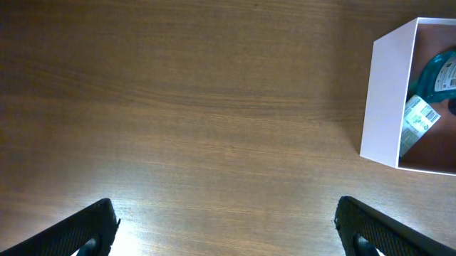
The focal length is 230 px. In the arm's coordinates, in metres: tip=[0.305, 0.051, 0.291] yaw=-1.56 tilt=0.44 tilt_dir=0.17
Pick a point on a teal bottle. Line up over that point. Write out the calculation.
Teal bottle: pixel (434, 88)
Spot straight below the gripper: (241, 144)
Error right in the image ≈ 0.282 m
Error up in the image ≈ 0.090 m
Image right, in the arm's axes = (cos(yaw), sin(yaw)) = (cos(-1.56), sin(-1.56)) = (0.011, -1.000)
Image up, in the arm's axes = (-sin(yaw), cos(yaw)) = (1.000, 0.011)
Move = error right × image right + error up × image up = 0.282 × (0.011, -1.000) + 0.090 × (1.000, 0.011) = (0.093, -0.281) m
Target = tip + move = (0.305, 0.051) + (0.093, -0.281) = (0.398, -0.230) m
Length of the move = √(0.093² + (-0.281)²) = 0.296 m
Lined up to begin with (within 0.02 m)? 0.296 ≥ 0.02, so no
